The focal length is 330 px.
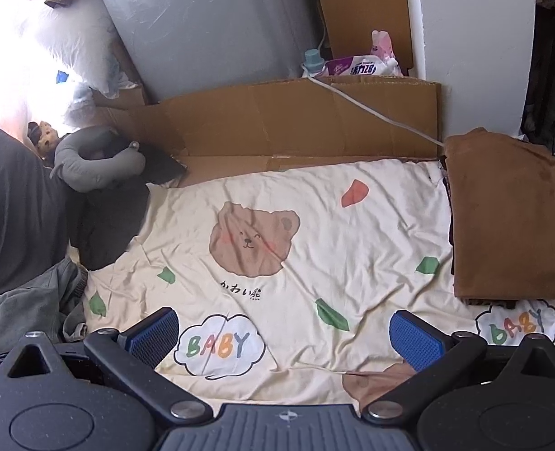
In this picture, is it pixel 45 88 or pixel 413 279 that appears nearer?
pixel 413 279

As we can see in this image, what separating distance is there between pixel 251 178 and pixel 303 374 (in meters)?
0.49

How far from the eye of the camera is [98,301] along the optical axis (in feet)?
2.24

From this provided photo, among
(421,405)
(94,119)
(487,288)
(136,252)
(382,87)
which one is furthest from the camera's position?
(94,119)

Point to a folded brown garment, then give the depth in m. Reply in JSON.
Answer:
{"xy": [515, 215], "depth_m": 0.470}

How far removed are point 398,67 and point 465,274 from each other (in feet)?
1.51

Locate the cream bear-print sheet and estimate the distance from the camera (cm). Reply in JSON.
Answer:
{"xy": [338, 242], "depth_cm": 63.4}

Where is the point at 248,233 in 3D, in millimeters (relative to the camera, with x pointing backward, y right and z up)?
(-704, -60, -17)

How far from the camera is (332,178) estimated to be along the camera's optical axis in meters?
0.75

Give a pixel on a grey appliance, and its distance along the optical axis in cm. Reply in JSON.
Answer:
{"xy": [203, 12], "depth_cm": 63.4}

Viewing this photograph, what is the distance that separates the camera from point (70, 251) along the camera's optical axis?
0.79 metres

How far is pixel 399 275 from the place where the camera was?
56.4 centimetres

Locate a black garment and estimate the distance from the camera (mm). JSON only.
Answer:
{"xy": [108, 224], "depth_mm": 777}

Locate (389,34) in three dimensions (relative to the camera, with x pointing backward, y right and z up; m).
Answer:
(-0.724, 0.276, 0.485)

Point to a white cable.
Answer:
(374, 112)

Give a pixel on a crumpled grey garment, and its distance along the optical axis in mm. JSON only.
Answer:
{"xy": [35, 306], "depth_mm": 566}

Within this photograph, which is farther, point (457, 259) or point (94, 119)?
point (94, 119)

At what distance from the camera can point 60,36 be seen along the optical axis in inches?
25.68

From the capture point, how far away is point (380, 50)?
0.72 m

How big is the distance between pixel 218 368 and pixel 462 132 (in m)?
0.69

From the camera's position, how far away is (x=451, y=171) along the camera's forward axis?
536 millimetres

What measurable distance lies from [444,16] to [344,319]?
0.57 meters

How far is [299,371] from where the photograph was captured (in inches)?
19.75
